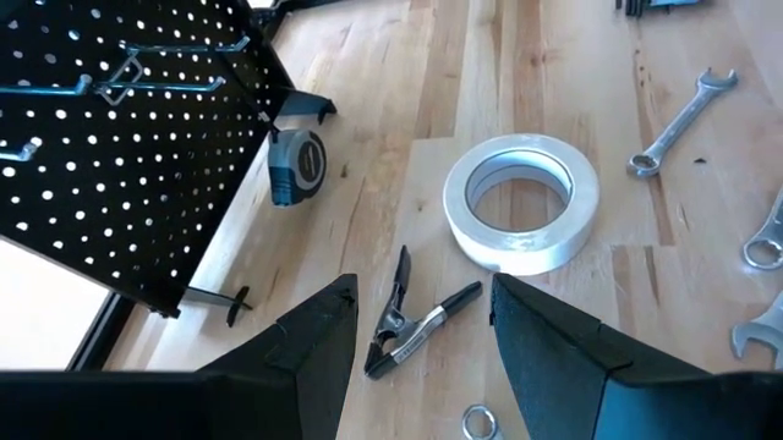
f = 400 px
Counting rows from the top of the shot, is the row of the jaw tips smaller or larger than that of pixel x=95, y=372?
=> smaller
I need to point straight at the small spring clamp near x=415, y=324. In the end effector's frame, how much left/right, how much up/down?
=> 0.5 cm right, then 11.3 cm down
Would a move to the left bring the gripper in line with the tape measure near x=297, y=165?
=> yes
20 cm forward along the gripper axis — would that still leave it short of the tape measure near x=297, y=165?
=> yes
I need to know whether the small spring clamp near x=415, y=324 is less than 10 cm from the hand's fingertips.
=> no
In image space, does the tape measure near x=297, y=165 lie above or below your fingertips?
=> above
